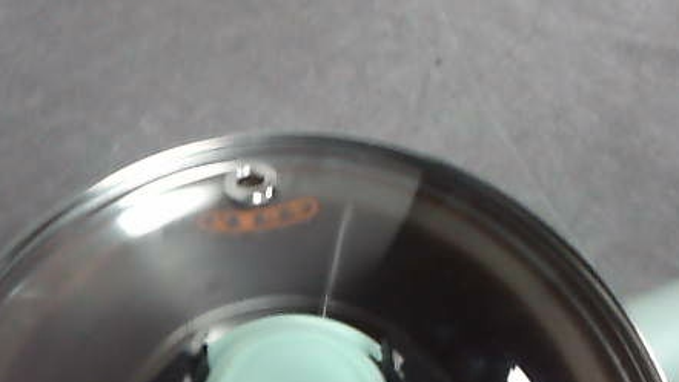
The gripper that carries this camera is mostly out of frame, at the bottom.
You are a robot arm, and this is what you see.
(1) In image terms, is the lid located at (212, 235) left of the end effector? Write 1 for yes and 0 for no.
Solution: 1
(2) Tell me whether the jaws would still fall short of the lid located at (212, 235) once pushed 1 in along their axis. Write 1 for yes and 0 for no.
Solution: 1
